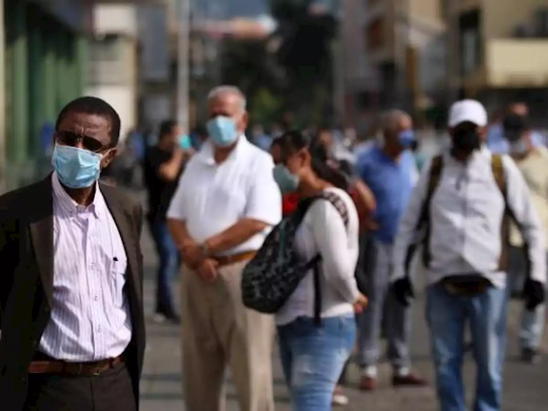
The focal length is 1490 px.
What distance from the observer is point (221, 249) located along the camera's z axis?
7.47 m

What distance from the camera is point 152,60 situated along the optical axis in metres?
51.9

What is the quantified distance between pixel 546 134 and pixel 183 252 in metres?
18.7

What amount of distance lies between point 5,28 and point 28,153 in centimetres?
345

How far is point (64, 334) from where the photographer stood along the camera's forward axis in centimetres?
500

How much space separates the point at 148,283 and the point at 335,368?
10.5 meters

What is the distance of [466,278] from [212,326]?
1.34 metres

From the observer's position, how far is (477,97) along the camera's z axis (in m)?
50.8

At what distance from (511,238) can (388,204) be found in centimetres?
165

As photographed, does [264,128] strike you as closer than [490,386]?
No

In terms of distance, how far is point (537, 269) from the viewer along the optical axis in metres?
7.73

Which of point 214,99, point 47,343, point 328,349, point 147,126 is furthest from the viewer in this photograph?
point 147,126

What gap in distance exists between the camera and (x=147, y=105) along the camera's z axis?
6744cm

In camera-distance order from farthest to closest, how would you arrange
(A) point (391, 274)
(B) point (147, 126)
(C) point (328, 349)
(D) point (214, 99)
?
(B) point (147, 126) → (A) point (391, 274) → (D) point (214, 99) → (C) point (328, 349)

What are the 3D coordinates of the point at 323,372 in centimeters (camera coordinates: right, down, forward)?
(22, 75, 664)

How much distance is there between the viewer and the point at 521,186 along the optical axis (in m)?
7.80

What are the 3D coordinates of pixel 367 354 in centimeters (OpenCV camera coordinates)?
(65, 102, 1020)

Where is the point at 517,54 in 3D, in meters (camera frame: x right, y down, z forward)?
(8.02, -4.98, 48.91)

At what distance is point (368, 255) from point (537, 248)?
2756 millimetres

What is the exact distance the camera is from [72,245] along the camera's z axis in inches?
198

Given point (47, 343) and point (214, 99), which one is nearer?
point (47, 343)

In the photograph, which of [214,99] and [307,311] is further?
[214,99]

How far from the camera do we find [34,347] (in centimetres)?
493
